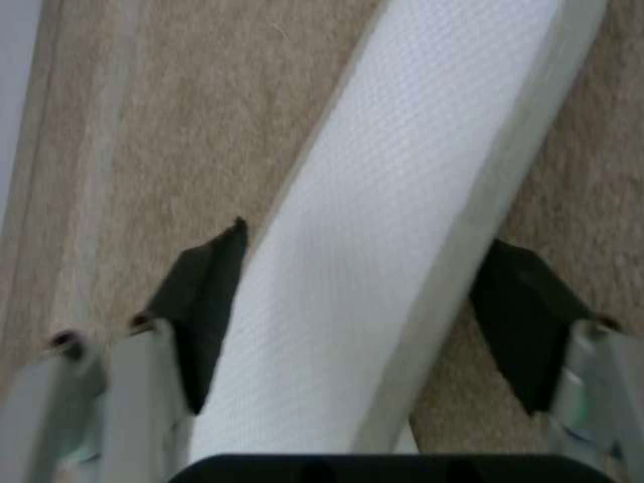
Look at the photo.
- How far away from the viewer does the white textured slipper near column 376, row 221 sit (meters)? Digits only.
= 0.141
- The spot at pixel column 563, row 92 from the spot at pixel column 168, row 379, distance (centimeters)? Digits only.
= 14.1
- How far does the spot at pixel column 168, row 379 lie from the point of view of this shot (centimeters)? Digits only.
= 7.6
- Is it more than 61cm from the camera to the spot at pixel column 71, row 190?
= No.
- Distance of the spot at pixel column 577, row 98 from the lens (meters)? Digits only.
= 0.114
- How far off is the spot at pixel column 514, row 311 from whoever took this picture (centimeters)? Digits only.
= 9.8
